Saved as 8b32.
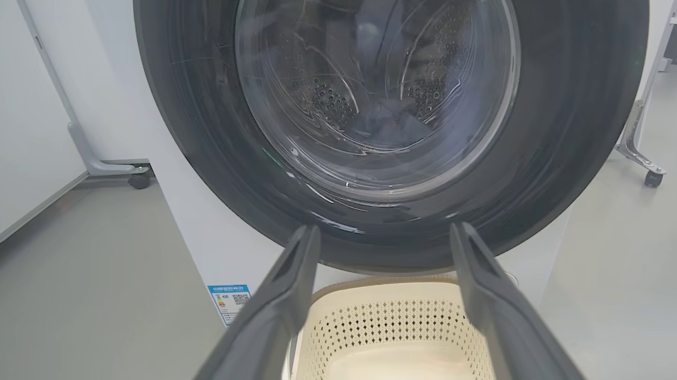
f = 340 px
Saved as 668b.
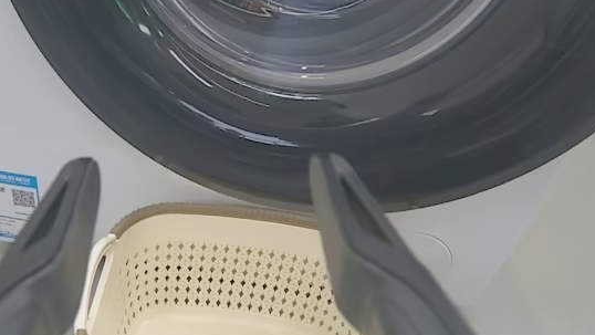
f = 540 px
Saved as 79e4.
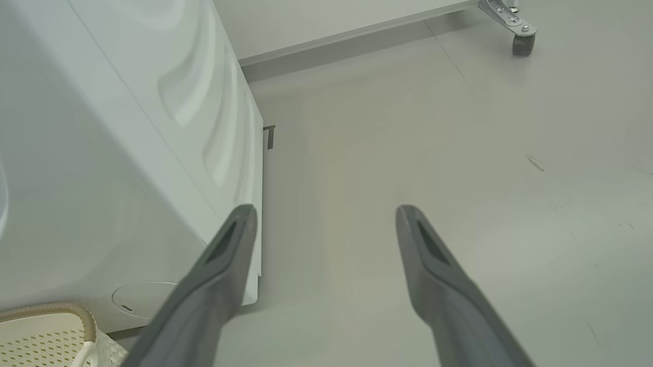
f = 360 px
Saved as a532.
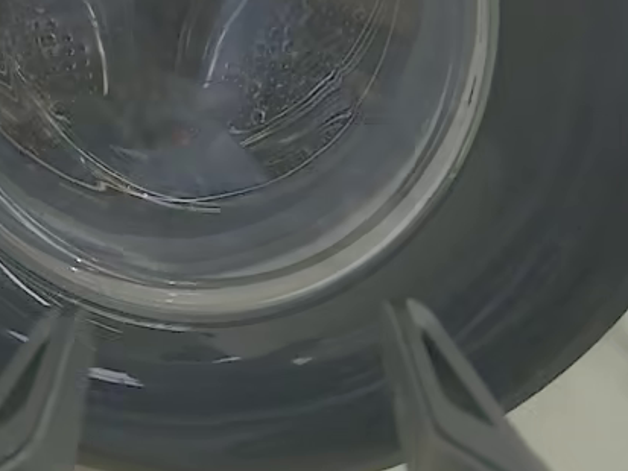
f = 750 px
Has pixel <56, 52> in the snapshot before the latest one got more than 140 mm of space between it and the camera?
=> yes
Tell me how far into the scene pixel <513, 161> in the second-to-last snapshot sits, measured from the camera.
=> ~566 mm
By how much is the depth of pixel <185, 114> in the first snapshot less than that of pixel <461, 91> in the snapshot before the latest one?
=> 359 mm
